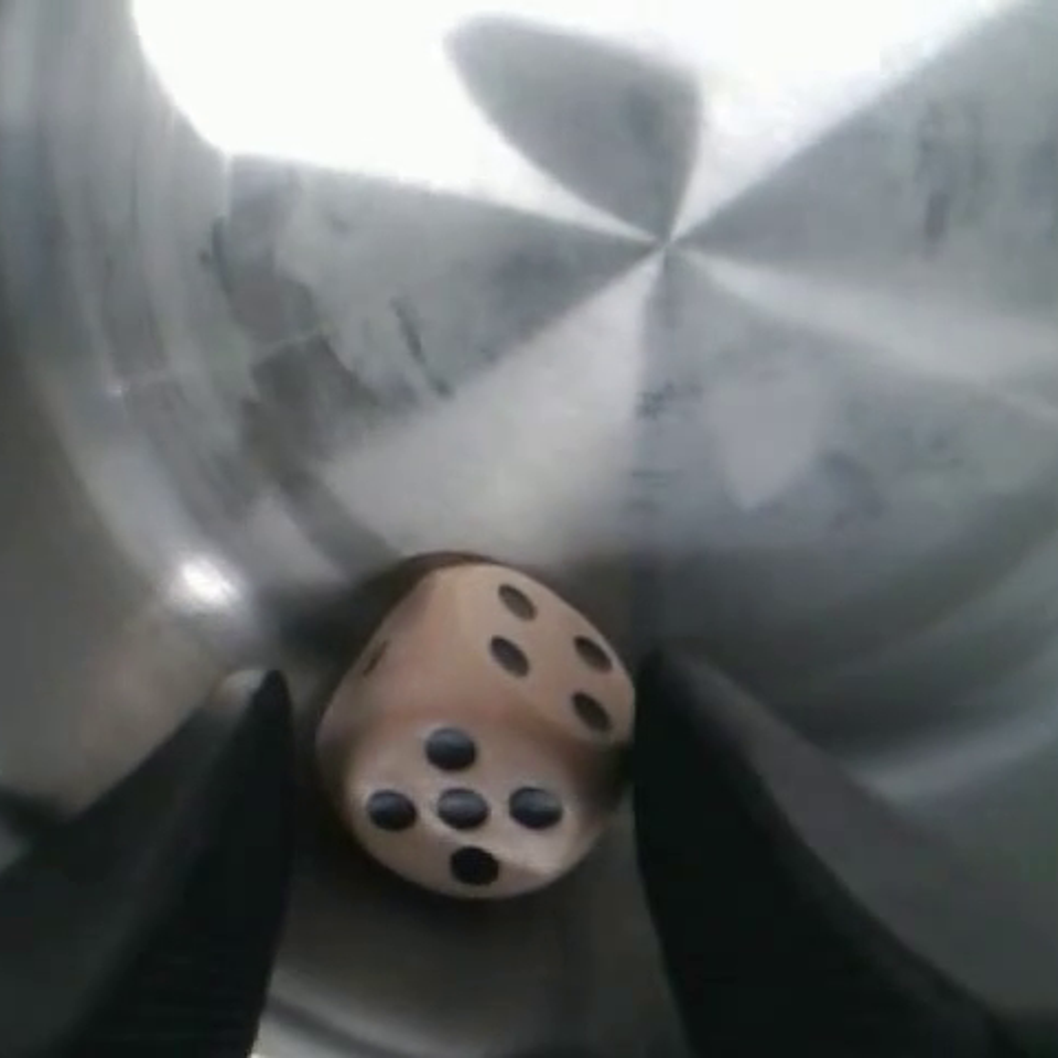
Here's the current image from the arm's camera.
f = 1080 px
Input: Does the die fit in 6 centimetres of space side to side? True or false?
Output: True
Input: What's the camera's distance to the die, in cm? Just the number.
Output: 11.3
